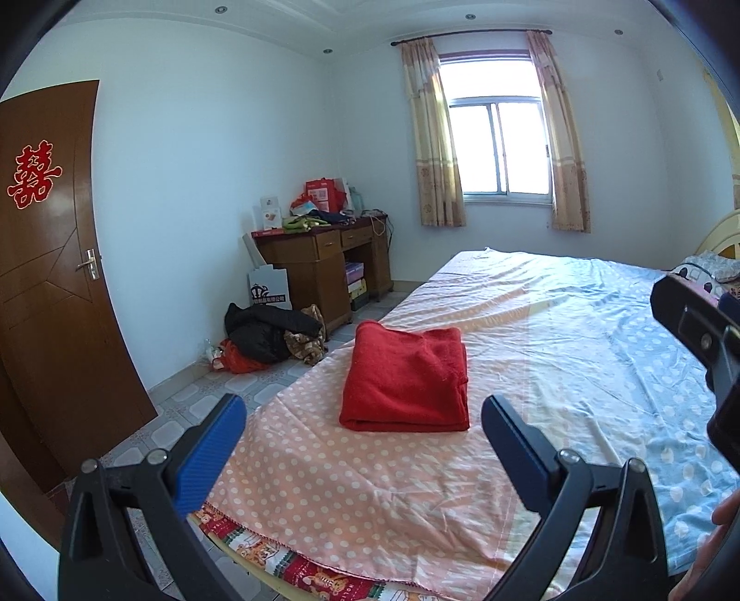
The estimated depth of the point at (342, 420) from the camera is 35.7 centimetres.
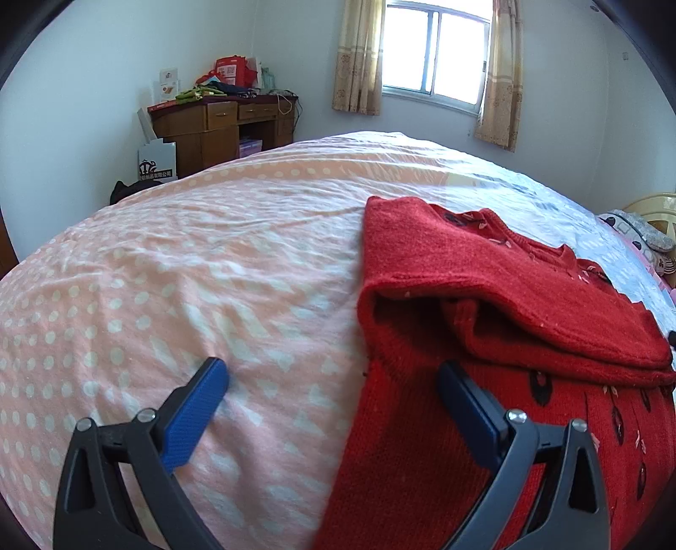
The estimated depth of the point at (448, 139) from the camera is 164.9 centimetres.
